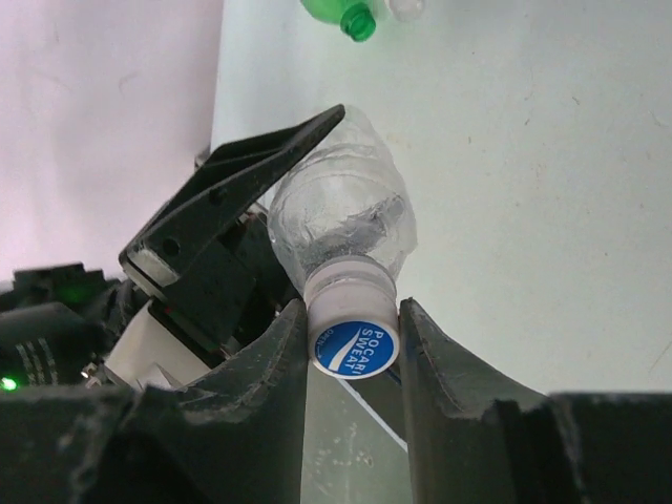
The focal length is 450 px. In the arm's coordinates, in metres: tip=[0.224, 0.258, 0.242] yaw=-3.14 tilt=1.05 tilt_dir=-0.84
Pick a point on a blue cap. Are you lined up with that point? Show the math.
Blue cap: at (355, 347)
Where the gripper would land if it went straight down: (625, 236)
Offset right in the picture ≈ 0.011 m (as if seen from straight overhead; perspective puts the point's pixel left of the landing spot)
Offset up in the picture ≈ -0.008 m
Picture right, in the arm's axes = (cos(yaw), sin(yaw)) = (cos(-3.14), sin(-3.14)) = (-1.000, -0.002)
Picture up, in the arm's axes = (-sin(yaw), cos(yaw)) = (0.002, -1.000)
Move = offset right × picture right + offset up × picture up = 0.011 × (-1.000, -0.002) + (-0.008) × (0.002, -1.000) = (-0.011, 0.008) m
New position = tip + move = (0.224, 0.258) + (-0.011, 0.008) = (0.213, 0.266) m
Length of the move = √((-0.011)² + 0.008²) = 0.014 m
Lined up (within 0.02 m)? 0.014 < 0.02, so yes
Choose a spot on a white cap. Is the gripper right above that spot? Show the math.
White cap: at (349, 288)
Where the gripper would land if it went straight down: (625, 236)
Offset right in the picture ≈ 0.006 m (as if seen from straight overhead; perspective puts the point's pixel left of the landing spot)
Offset up in the picture ≈ 0.009 m (as if seen from straight overhead; perspective puts the point's pixel below the landing spot)
Picture right, in the arm's axes = (cos(yaw), sin(yaw)) = (cos(-3.14), sin(-3.14)) = (-1.000, -0.002)
Picture up, in the arm's axes = (-sin(yaw), cos(yaw)) = (0.002, -1.000)
Move = offset right × picture right + offset up × picture up = 0.006 × (-1.000, -0.002) + 0.009 × (0.002, -1.000) = (-0.006, -0.009) m
New position = tip + move = (0.224, 0.258) + (-0.006, -0.009) = (0.218, 0.249) m
Length of the move = √((-0.006)² + (-0.009)²) = 0.011 m
Lined up (within 0.02 m)? 0.011 < 0.02, so yes
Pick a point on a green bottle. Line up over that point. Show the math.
Green bottle: at (358, 30)
Where the gripper would land if it went straight down: (625, 236)
Offset right in the picture ≈ -0.231 m
Offset up in the picture ≈ 0.173 m
Picture right, in the arm's axes = (cos(yaw), sin(yaw)) = (cos(-3.14), sin(-3.14)) = (-1.000, -0.002)
Picture up, in the arm's axes = (-sin(yaw), cos(yaw)) = (0.002, -1.000)
Move = offset right × picture right + offset up × picture up = -0.231 × (-1.000, -0.002) + 0.173 × (0.002, -1.000) = (0.231, -0.173) m
New position = tip + move = (0.224, 0.258) + (0.231, -0.173) = (0.455, 0.085) m
Length of the move = √(0.231² + (-0.173)²) = 0.289 m
Already lined up (within 0.02 m)? 0.289 ≥ 0.02, so no
